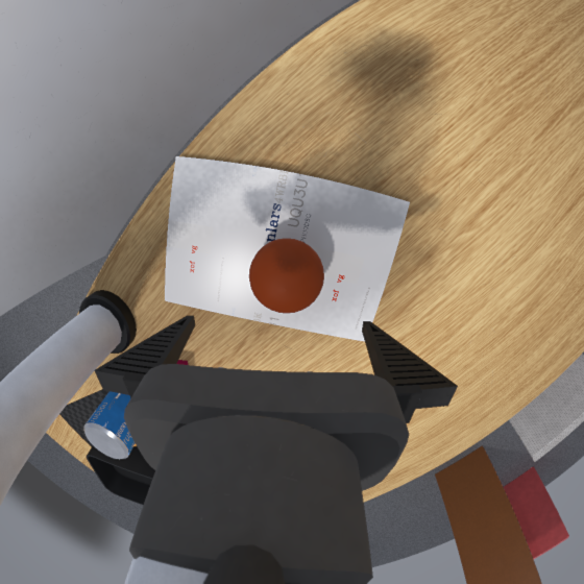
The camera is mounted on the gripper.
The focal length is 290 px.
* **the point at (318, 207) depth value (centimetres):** 26.3
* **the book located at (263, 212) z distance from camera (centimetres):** 26.7
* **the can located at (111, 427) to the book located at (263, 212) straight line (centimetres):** 32.5
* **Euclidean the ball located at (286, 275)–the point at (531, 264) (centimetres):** 32.8
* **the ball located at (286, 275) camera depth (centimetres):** 22.2
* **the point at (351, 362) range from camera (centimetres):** 35.1
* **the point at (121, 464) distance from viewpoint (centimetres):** 40.9
